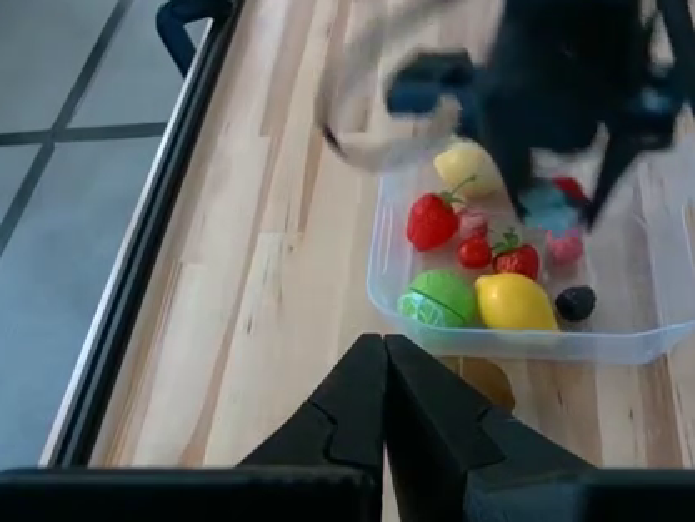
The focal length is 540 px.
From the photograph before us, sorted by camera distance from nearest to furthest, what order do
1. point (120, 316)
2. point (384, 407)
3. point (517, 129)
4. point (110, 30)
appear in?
point (384, 407)
point (517, 129)
point (120, 316)
point (110, 30)

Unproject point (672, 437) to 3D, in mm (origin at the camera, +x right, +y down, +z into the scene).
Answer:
(197, 107, 325)

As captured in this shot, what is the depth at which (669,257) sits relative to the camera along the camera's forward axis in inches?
14.89

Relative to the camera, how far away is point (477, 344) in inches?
14.22

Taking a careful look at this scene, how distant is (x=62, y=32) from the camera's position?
230.9 cm

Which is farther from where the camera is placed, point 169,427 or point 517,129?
point 169,427

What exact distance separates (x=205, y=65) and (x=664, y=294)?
0.510 meters

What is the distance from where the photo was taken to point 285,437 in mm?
63

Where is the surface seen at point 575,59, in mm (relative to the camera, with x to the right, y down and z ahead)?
(109, -96, 258)

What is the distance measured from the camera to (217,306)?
0.444 m

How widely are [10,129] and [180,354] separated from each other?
205.7 cm

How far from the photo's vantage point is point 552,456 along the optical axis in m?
0.060

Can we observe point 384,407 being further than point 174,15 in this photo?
No

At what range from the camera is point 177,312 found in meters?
0.451

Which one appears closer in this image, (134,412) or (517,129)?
(517,129)

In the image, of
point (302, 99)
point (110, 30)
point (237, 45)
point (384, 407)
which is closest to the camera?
point (384, 407)

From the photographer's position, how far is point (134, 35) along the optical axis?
2.181 metres

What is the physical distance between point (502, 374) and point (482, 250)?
0.097 metres

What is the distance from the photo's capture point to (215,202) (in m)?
0.502

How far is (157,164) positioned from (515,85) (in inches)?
15.33

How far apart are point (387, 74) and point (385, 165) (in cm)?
11.9

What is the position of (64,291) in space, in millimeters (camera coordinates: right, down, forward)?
(-839, 89, 1579)

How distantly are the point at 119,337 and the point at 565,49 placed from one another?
1.269ft
